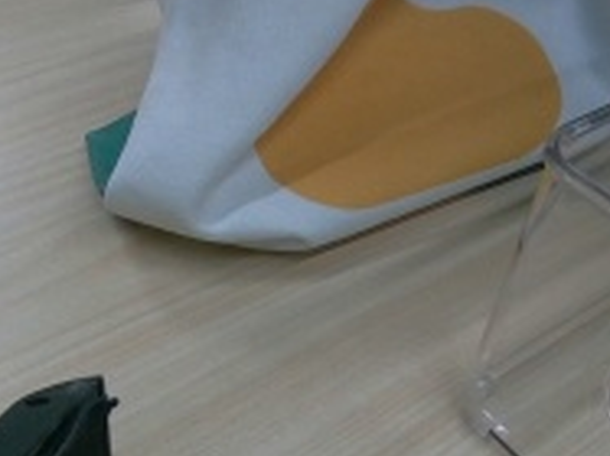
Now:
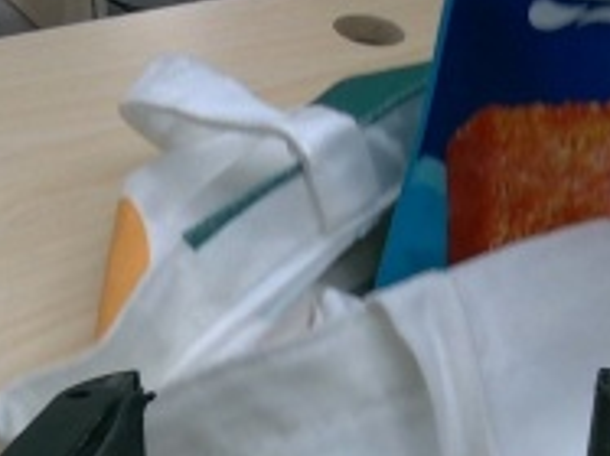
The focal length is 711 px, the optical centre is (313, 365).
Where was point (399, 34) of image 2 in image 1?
out of view
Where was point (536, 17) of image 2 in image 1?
out of view
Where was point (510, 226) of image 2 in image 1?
out of view
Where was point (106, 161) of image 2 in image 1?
out of view
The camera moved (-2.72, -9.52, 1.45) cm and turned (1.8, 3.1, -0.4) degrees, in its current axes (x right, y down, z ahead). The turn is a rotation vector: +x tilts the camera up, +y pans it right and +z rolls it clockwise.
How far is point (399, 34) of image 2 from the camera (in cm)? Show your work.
Same point in image 1: out of view, so can't triangulate
Depth by eye: about 48.5 cm
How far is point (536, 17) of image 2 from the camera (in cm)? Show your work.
Same point in image 1: out of view, so can't triangulate
Depth by eye: about 18.0 cm
